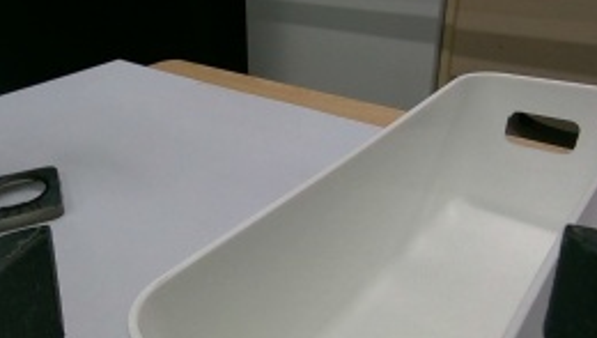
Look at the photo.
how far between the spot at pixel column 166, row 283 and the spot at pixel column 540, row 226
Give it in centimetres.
Around 26 centimetres.
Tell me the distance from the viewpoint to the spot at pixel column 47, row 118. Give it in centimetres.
Around 56 centimetres.
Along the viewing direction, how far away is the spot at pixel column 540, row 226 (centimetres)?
Around 33 centimetres.
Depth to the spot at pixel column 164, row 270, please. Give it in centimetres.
Around 31 centimetres.
